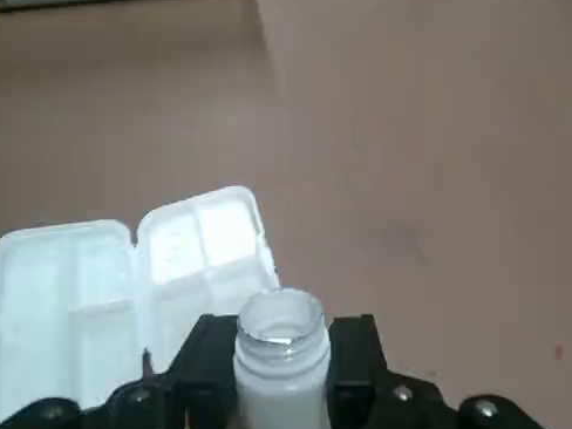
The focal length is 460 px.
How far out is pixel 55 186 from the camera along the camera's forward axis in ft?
1.057

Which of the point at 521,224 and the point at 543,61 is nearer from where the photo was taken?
the point at 521,224

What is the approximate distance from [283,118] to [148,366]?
0.663 feet

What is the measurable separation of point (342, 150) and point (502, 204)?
0.121 m

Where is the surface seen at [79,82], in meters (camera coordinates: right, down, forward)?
(-0.169, -0.109, 0.378)

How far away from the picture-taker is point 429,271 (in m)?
0.286

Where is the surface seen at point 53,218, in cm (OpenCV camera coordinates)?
(-15.3, 0.2, 30.9)

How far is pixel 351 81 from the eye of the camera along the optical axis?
1.245ft

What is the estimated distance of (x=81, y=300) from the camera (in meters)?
0.263

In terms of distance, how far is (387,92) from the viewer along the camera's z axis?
0.373 meters

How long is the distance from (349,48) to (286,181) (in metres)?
0.160

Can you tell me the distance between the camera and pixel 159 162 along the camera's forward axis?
334 millimetres

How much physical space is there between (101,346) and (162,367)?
0.036 meters

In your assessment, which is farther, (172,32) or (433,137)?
(172,32)

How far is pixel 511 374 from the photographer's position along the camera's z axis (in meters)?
0.252

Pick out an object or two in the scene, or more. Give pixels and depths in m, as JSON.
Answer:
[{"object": "open medicine box", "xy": [114, 286], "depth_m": 0.268}, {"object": "white medicine bottle", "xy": [280, 378], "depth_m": 0.117}]

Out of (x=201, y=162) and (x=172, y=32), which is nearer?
(x=201, y=162)

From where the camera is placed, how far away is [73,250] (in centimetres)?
27.7
